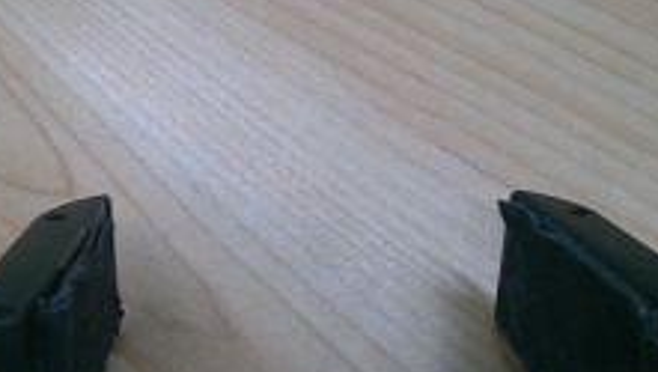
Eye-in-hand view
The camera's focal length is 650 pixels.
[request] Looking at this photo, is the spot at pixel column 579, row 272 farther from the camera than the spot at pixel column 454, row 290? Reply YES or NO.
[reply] NO.
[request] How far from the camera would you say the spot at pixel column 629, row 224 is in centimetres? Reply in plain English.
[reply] The estimated depth of the spot at pixel column 629, row 224 from the camera is 12.6 centimetres.
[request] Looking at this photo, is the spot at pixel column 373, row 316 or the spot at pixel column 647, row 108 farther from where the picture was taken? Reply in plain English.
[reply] Of the spot at pixel column 373, row 316 and the spot at pixel column 647, row 108, the one farther from the camera is the spot at pixel column 647, row 108.
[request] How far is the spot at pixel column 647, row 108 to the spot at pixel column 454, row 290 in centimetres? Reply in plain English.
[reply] From the spot at pixel column 647, row 108 to the spot at pixel column 454, row 290 it is 5.9 centimetres.
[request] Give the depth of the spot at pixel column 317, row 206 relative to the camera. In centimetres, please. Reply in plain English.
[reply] The distance from the camera to the spot at pixel column 317, row 206 is 12.1 centimetres.
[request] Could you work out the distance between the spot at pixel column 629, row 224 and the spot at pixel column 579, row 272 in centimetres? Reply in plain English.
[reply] The 3D distance between the spot at pixel column 629, row 224 and the spot at pixel column 579, row 272 comes to 5.5 centimetres.
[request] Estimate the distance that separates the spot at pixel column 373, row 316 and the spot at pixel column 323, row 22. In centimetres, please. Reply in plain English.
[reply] In the real scene, the spot at pixel column 373, row 316 and the spot at pixel column 323, row 22 are separated by 6.7 centimetres, point to point.
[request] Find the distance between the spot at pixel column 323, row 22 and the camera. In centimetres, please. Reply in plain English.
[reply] In camera coordinates, the spot at pixel column 323, row 22 has a depth of 14.4 centimetres.
